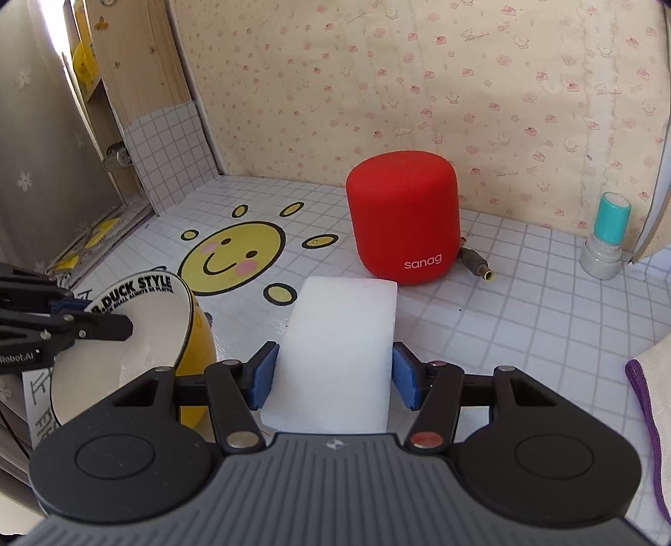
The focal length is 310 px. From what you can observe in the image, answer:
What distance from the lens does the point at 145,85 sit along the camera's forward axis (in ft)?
1.140

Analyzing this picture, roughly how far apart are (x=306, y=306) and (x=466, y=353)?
0.098 metres

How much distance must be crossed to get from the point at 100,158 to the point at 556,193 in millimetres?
761

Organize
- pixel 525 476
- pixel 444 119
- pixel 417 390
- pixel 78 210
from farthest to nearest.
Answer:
pixel 78 210
pixel 444 119
pixel 417 390
pixel 525 476

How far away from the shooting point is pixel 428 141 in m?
0.268

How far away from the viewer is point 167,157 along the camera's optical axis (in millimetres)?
423

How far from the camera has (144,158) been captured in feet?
1.286

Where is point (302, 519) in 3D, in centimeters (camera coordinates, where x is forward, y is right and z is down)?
(3.7, -0.5, 3.7)

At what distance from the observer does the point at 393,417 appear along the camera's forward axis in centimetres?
14.9

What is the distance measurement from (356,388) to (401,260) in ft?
0.337

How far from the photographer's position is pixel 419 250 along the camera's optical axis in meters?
0.196

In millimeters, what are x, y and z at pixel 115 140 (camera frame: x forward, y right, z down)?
(489, -458, -276)

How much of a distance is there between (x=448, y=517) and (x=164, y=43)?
0.581 meters

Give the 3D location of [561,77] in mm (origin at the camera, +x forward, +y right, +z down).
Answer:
(152, 167, -146)

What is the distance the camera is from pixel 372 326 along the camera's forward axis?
0.469ft

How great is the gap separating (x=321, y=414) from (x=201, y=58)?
0.473m

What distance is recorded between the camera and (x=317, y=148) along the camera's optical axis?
36.1 centimetres

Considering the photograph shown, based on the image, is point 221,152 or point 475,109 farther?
point 221,152

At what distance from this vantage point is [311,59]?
271mm

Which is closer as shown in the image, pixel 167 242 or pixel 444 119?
pixel 444 119

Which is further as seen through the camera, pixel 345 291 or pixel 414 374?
pixel 345 291

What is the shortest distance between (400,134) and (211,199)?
29.5 cm

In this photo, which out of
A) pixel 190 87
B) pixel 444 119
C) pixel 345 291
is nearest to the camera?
pixel 345 291
